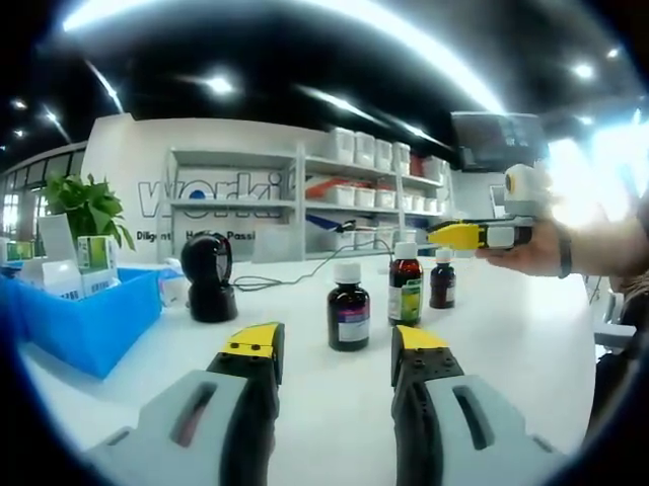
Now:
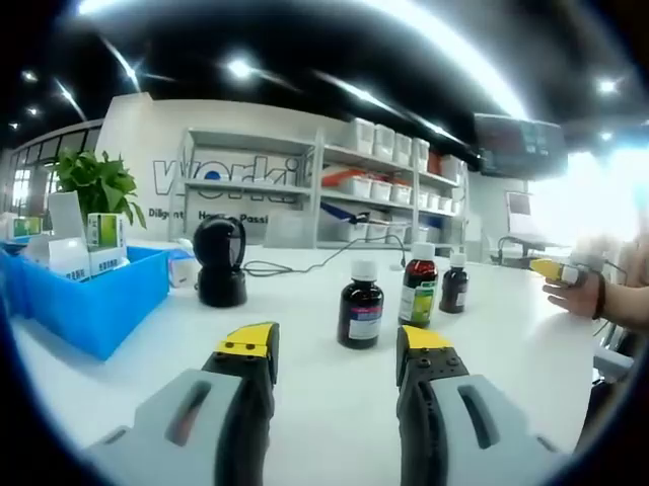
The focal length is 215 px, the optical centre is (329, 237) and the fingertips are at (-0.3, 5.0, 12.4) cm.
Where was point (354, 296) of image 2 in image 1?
[339, 299]
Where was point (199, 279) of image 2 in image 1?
[189, 297]
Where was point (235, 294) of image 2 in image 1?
[226, 308]
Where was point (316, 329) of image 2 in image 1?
[308, 336]
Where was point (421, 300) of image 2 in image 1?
[408, 298]
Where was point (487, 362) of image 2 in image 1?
[482, 360]
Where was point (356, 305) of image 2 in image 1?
[343, 308]
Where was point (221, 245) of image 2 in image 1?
[207, 259]
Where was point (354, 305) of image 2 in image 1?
[341, 308]
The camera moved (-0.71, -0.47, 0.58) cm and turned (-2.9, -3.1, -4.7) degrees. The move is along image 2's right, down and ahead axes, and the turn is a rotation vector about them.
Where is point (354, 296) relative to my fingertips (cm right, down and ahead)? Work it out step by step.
Match in image 1: (339, 299)
Lens distortion: small
Without the rotation = (339, 299) rotated by (2.9, 3.1, 4.7) degrees = (346, 289)
Disparity in x = 346 − 354 = -8 px, too small to triangulate
Estimated depth ≈ 20.8 cm
Right of the camera ≈ 2.5 cm
Down from the camera ≈ 5.9 cm
From the fingertips = (right, down, depth) − fingertips = (2.5, 5.9, 20.8) − (-0.3, 5.0, 12.4) = (2.8, 0.9, 8.4) cm
Between the fingers? no
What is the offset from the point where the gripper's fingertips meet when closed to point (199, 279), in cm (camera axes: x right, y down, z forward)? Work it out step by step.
Match in image 1: (189, 297)
Lens distortion: too large to triangulate
Estimated depth ≈ 27.2 cm
Right of the camera ≈ -19.4 cm
Down from the camera ≈ 6.3 cm
From the fingertips = (right, down, depth) − fingertips = (-19.4, 6.3, 27.2) − (-0.3, 5.0, 12.4) = (-19.1, 1.3, 14.8) cm
Between the fingers? no
